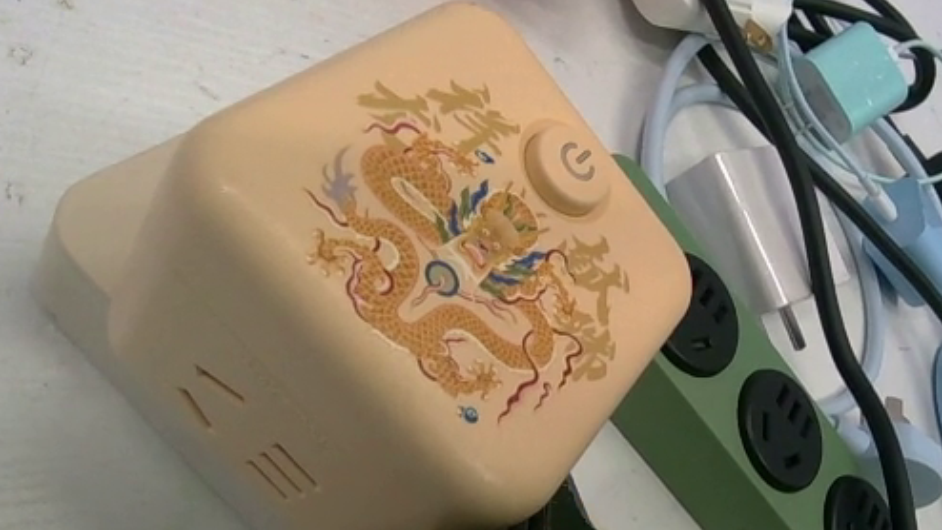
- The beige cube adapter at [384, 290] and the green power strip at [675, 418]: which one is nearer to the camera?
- Pretty sure it's the beige cube adapter.
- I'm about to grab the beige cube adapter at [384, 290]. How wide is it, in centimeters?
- Around 5.9 cm across.
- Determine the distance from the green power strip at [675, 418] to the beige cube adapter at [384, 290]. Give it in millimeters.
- I get 131 mm.
